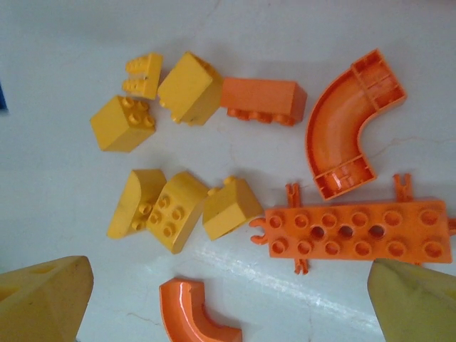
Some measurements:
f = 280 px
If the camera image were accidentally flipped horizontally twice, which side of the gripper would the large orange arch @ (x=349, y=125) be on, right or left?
right

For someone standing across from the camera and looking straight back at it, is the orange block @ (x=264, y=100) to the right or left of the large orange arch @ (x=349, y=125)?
right

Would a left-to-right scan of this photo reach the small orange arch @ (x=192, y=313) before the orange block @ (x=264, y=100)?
yes

